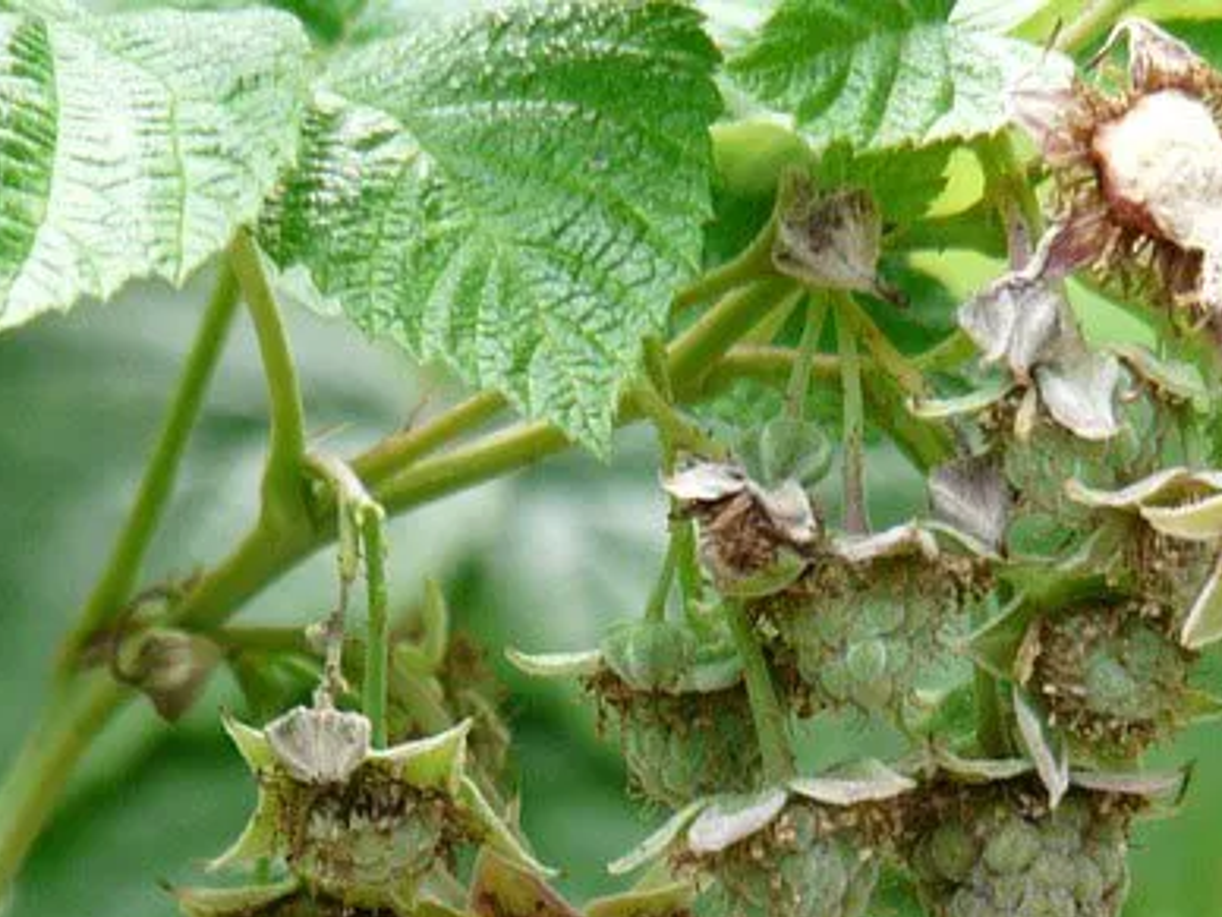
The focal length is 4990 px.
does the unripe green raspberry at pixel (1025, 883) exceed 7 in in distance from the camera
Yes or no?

yes

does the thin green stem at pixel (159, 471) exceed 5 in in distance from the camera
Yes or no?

yes

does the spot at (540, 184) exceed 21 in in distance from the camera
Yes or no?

no

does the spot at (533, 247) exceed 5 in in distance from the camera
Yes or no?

yes

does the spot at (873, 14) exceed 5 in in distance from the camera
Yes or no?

yes

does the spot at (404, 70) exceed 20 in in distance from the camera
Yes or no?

no

